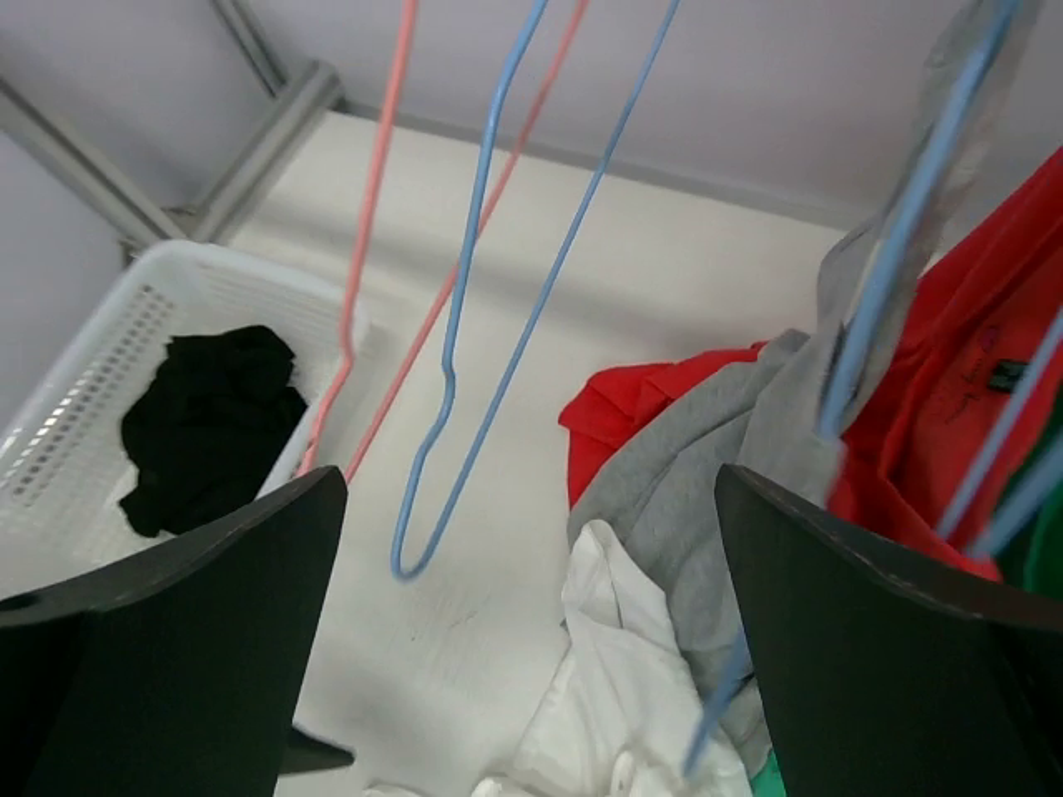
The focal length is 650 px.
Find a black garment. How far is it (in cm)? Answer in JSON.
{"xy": [220, 410], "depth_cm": 55.4}
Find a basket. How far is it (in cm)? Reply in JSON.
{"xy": [68, 472], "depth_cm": 59.2}
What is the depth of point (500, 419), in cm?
59.9
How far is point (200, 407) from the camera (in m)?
0.550
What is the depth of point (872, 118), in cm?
55.2
